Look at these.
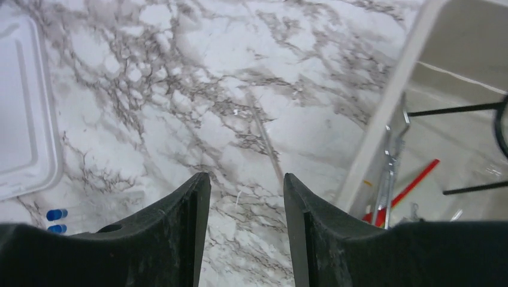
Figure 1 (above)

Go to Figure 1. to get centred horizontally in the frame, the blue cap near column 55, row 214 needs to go right.
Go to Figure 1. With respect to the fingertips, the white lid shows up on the left side of the frame.
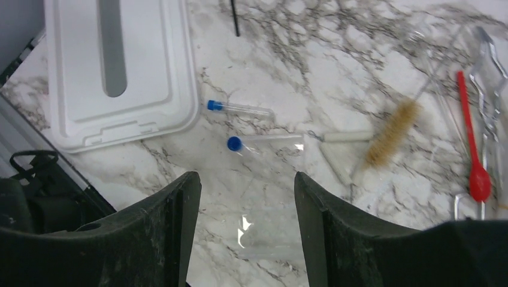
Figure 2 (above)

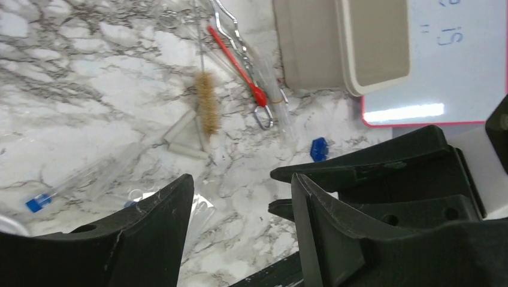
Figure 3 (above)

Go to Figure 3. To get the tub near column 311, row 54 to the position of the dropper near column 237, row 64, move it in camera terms 113 millimetres left, 17 millimetres down and 2 millimetres back.
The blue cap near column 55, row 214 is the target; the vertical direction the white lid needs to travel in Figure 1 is down.
